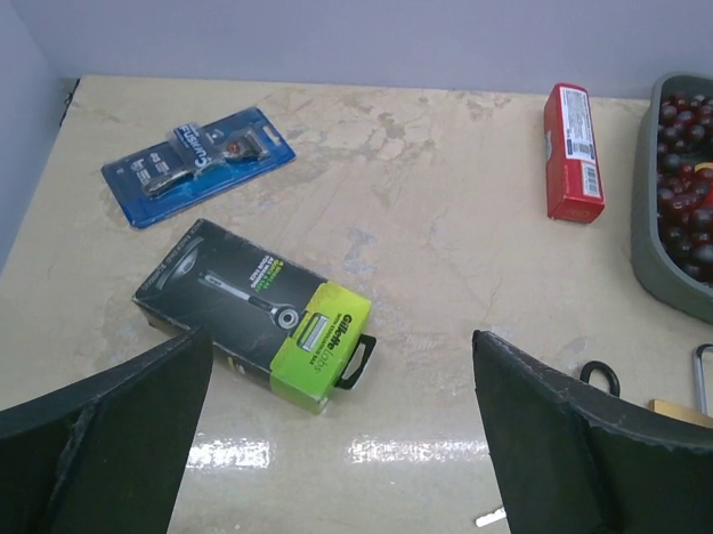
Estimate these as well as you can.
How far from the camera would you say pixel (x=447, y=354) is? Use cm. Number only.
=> 42.3
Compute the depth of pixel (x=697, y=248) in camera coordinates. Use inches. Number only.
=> 16.9
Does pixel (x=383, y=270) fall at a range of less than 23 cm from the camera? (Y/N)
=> N
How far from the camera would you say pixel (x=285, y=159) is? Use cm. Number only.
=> 52.7
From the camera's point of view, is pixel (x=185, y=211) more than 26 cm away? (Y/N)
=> Y
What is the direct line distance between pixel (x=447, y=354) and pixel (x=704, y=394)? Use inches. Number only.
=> 9.9
